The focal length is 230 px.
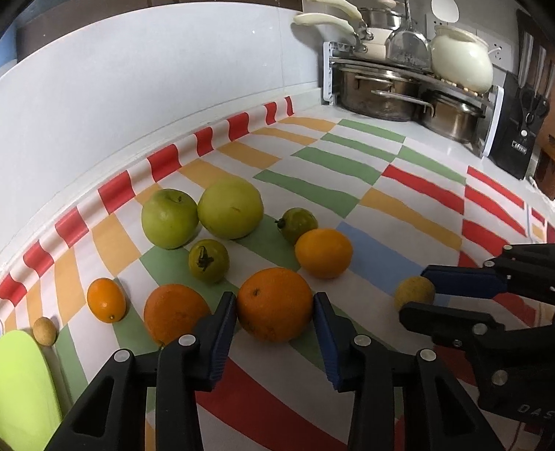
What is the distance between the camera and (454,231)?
17.5cm

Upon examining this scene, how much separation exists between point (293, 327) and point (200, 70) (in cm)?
34.5

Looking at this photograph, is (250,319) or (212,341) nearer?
(212,341)

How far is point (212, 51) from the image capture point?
25.9cm

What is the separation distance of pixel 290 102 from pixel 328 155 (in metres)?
0.205

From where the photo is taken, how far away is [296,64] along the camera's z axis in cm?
40.2

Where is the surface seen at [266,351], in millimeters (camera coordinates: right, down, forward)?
(-6, 73, 117)

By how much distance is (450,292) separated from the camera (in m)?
0.107

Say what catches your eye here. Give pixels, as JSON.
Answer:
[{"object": "knife block", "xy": [517, 126]}, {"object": "lime-green board", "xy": [17, 388]}]

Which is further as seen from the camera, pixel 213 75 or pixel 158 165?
pixel 213 75

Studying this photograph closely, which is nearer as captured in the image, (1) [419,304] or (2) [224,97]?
(1) [419,304]

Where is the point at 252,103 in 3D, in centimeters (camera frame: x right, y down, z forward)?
(-4.5, -22.1, 36.6)

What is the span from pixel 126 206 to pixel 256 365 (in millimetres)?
241

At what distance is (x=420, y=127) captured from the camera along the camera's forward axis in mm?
418

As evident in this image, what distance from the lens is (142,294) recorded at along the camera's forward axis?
14.8 cm

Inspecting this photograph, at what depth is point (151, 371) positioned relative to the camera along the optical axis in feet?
0.189

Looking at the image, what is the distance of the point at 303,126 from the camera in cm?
37.0

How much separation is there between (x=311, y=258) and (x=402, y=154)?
0.834 ft
